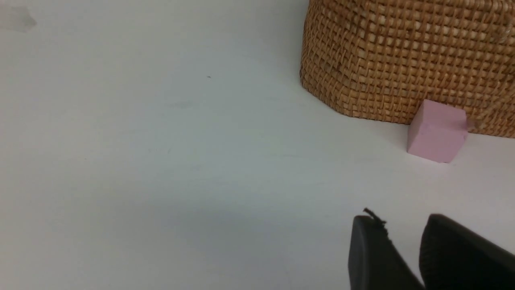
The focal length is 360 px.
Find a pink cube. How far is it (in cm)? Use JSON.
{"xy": [437, 133], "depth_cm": 28.5}
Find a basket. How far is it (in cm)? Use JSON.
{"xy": [396, 52], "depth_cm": 27.9}
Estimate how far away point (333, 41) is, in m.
0.299
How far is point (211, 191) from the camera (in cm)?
25.5
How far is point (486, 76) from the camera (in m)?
0.284
